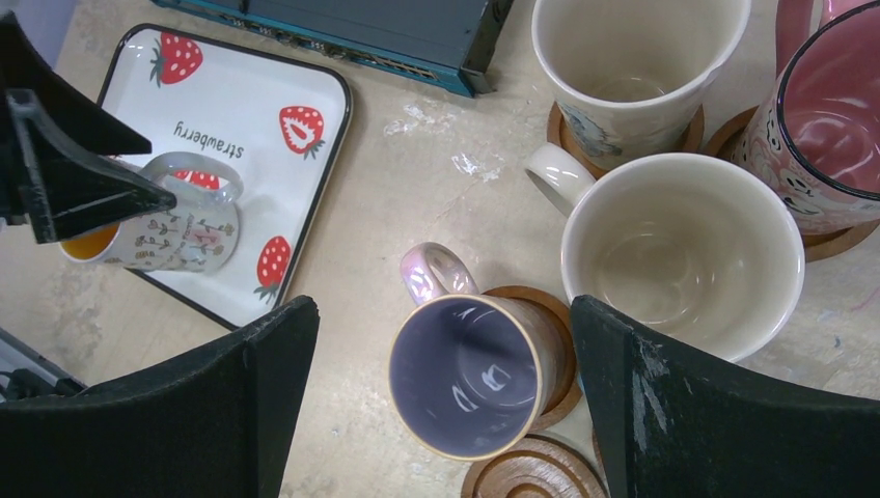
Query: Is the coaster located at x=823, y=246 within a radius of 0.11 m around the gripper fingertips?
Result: no
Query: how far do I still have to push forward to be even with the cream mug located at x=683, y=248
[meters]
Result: About 0.114 m.
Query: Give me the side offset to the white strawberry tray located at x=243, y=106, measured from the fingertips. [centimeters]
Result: My estimate is 21.4 cm left.
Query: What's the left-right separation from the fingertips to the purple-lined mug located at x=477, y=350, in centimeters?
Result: From here, 2.4 cm right.
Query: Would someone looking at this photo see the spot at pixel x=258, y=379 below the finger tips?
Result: Yes.
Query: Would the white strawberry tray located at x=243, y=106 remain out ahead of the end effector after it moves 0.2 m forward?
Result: yes
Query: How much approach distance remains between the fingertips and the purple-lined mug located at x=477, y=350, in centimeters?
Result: Estimated 7.9 cm.
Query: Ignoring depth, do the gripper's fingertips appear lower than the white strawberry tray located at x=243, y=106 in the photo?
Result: Yes.
